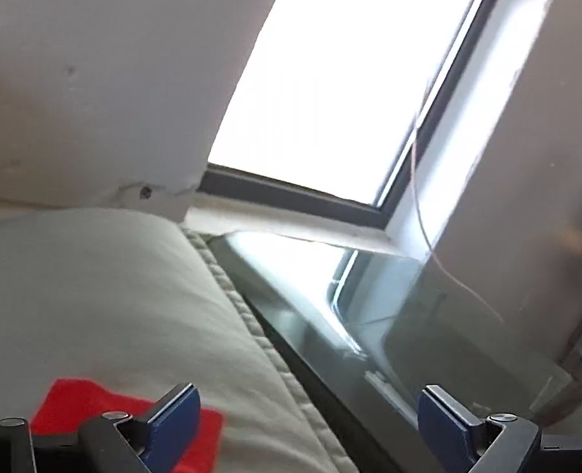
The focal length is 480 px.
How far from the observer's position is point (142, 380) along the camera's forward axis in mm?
188

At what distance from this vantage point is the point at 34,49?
1.177 ft

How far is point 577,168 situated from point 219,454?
4.184 feet

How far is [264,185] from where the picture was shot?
690 mm

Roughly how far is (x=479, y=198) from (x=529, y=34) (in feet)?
1.10

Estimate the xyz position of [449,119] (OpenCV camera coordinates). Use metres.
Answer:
(0.293, -0.225, 0.842)

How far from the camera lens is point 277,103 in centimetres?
65.7

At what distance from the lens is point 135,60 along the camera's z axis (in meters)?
0.42

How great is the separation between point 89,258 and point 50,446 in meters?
0.20

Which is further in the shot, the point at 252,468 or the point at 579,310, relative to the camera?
the point at 579,310

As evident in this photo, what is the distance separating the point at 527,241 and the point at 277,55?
0.83m

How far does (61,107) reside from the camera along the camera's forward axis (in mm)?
400

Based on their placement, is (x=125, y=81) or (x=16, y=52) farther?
(x=125, y=81)

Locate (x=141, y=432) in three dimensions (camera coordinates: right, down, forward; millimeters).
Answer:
(-31, 39, 87)

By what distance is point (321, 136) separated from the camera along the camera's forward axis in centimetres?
73.0

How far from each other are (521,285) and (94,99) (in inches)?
46.14

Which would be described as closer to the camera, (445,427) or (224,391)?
(445,427)

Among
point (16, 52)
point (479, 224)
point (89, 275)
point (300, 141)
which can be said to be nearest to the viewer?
point (89, 275)

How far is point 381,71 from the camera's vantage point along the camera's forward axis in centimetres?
72.7

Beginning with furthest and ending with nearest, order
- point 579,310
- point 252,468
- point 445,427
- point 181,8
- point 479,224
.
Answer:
1. point 579,310
2. point 479,224
3. point 181,8
4. point 252,468
5. point 445,427

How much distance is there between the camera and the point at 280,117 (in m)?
0.67

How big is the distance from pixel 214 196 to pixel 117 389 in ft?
1.57

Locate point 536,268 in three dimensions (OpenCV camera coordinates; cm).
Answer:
(69.4, 7.9, 122.4)
